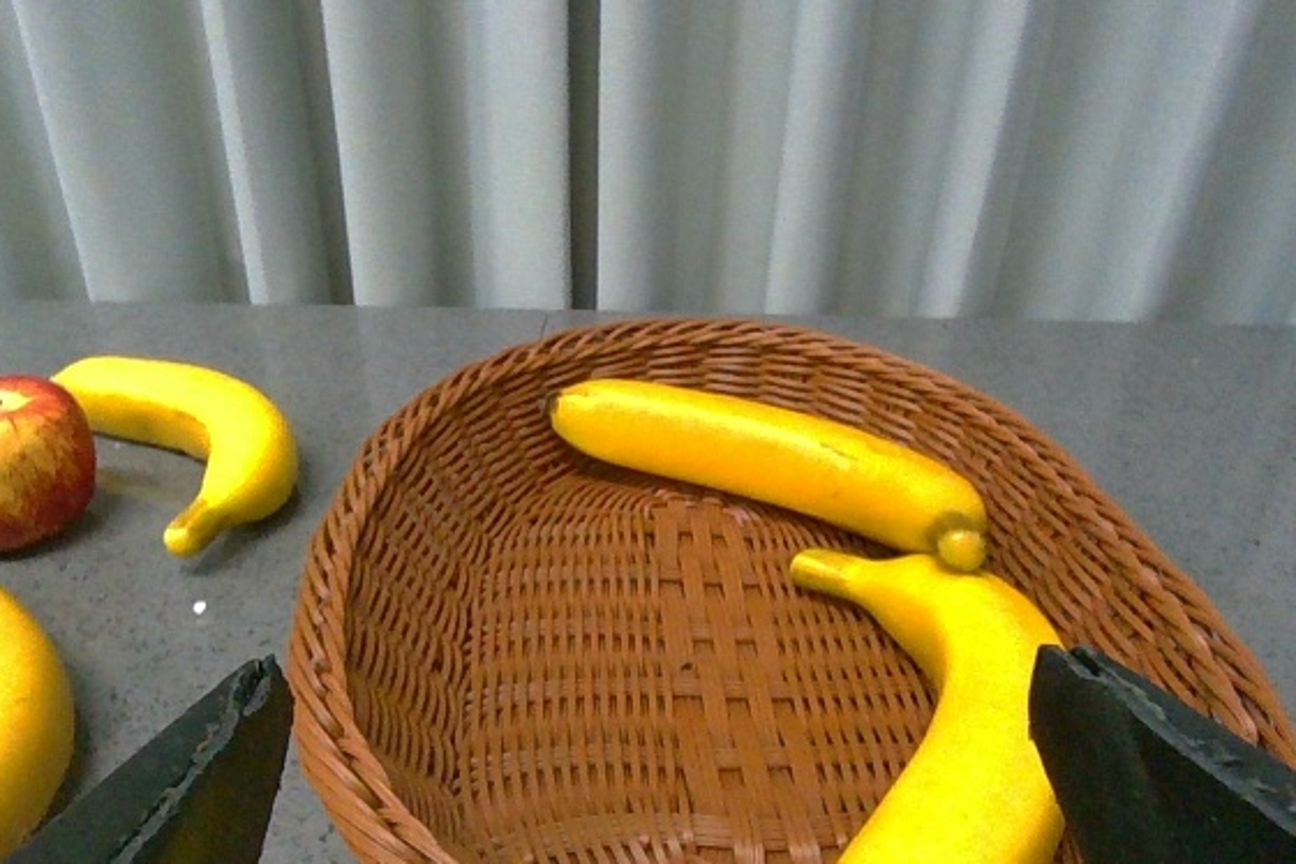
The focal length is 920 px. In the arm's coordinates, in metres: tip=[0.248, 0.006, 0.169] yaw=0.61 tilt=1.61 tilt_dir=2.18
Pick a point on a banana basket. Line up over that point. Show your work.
Banana basket: at (745, 333)
Going straight down, the gripper lands: below the picture
Offset right in the picture: about 0.076 m
Offset up in the picture: about 0.327 m
Picture right, in the arm's axes = (cos(yaw), sin(yaw)) = (cos(0.61), sin(0.61)) = (0.820, 0.573)
Picture up, in the arm's axes = (-sin(yaw), cos(yaw)) = (-0.573, 0.820)
Move = offset right * picture right + offset up * picture up = 0.076 * (0.820, 0.573) + 0.327 * (-0.573, 0.820) = (-0.125, 0.312) m
Target = tip + move = (0.248, 0.006) + (-0.125, 0.312) = (0.123, 0.318) m
Length of the move = sqrt((-0.125)^2 + 0.312^2) = 0.336 m
Lined up to begin with (within 0.02 m)? 0.336 >= 0.02, so no
